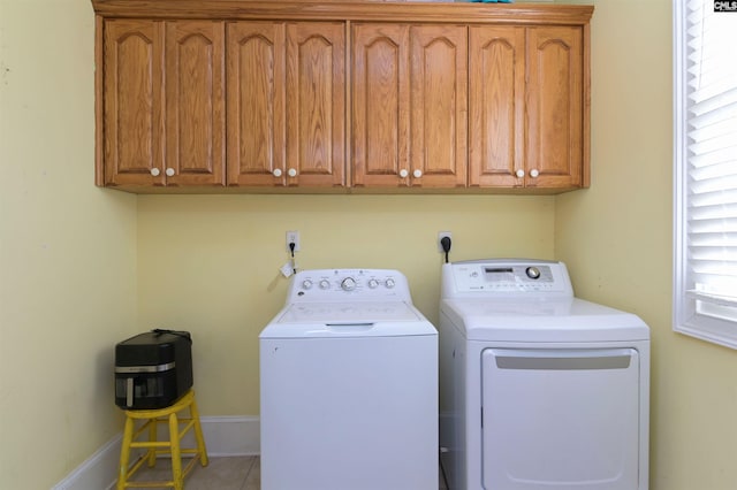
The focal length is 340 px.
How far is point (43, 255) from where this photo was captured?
1300mm

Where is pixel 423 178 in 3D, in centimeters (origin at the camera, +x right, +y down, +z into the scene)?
(26, -32, 163)

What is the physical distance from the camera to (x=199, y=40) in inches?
62.1

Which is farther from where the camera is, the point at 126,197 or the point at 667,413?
the point at 126,197

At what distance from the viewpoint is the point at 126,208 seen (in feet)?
5.99

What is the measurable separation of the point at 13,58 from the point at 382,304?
1.68m

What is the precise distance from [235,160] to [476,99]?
1.17 m

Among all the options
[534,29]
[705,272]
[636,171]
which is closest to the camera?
[705,272]

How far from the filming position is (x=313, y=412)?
1201 millimetres

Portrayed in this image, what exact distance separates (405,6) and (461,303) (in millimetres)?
1401

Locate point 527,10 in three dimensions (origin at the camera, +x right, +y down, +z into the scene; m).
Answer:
(0.76, -1.11, 1.62)

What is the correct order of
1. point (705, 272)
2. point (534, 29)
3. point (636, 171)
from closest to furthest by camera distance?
1. point (705, 272)
2. point (636, 171)
3. point (534, 29)

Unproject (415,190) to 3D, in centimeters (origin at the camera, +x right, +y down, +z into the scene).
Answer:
(24, -28, 176)

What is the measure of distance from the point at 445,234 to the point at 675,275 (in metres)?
1.02

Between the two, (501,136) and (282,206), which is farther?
(282,206)

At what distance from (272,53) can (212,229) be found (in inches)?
38.6

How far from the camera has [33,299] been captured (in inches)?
49.7

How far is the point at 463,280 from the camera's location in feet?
5.63

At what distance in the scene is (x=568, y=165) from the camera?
5.44ft

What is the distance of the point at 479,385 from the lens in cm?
120

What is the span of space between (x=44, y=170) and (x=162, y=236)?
67 centimetres

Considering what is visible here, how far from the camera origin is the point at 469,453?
1209 mm

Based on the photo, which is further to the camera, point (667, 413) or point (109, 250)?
point (109, 250)
